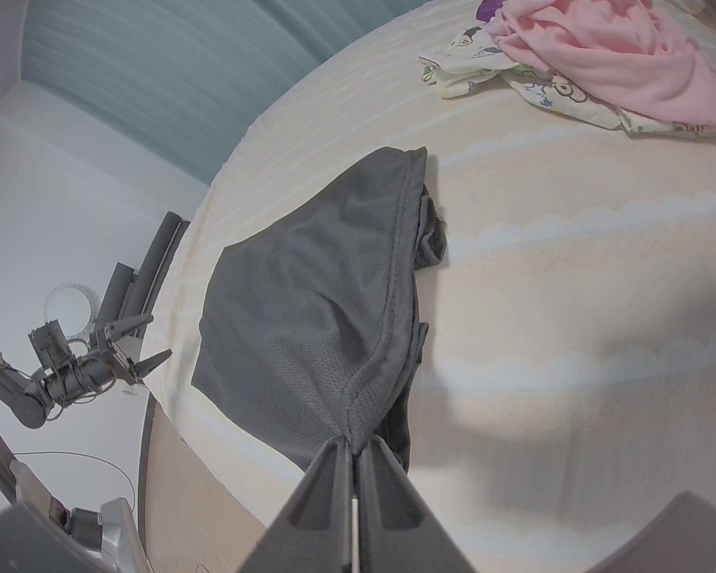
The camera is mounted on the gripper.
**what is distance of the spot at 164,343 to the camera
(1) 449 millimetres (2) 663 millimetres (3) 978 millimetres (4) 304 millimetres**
(1)

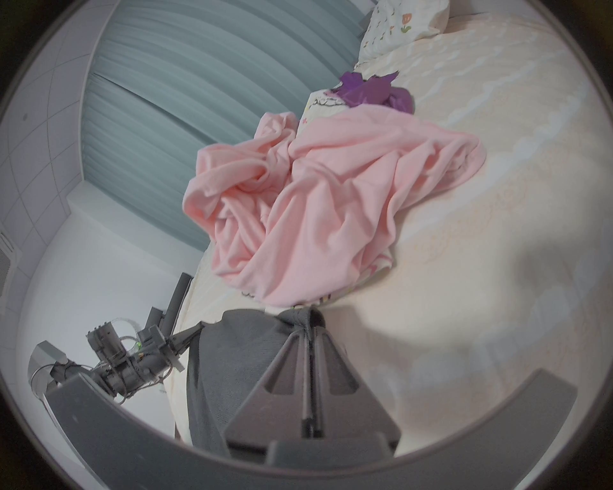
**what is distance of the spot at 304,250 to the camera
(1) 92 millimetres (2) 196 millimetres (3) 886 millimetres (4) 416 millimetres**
(1)

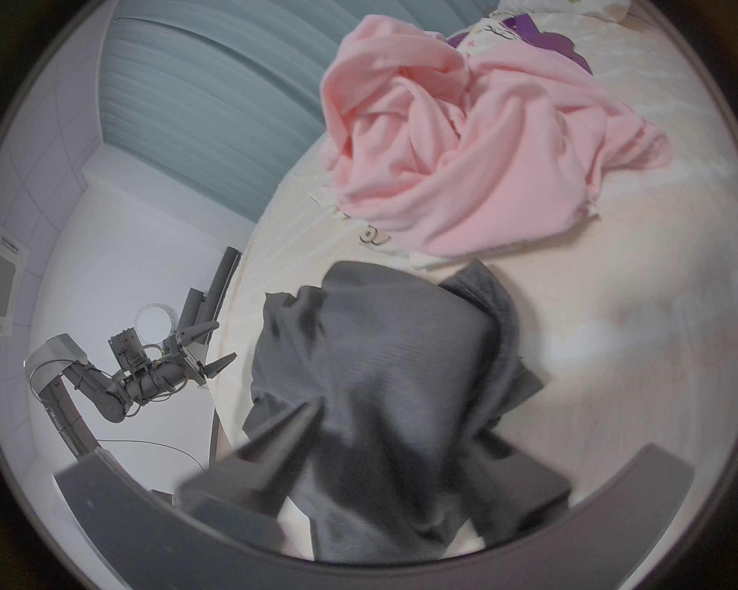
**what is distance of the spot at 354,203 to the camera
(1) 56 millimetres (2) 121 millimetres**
(2)

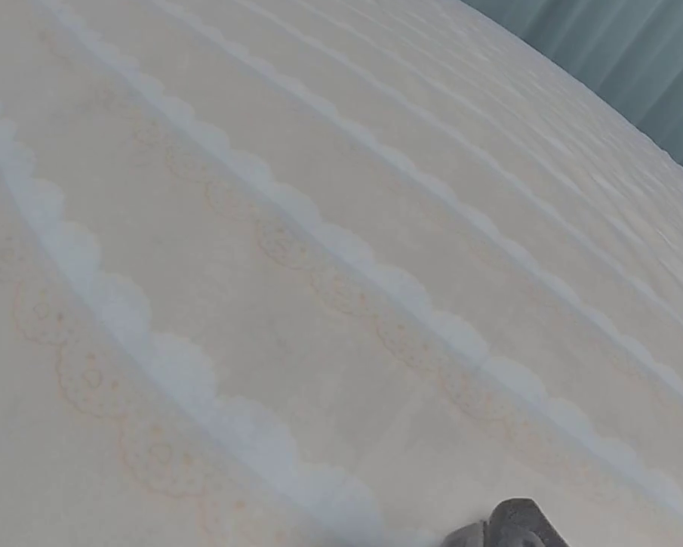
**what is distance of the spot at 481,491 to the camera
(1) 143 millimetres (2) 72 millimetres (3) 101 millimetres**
(3)

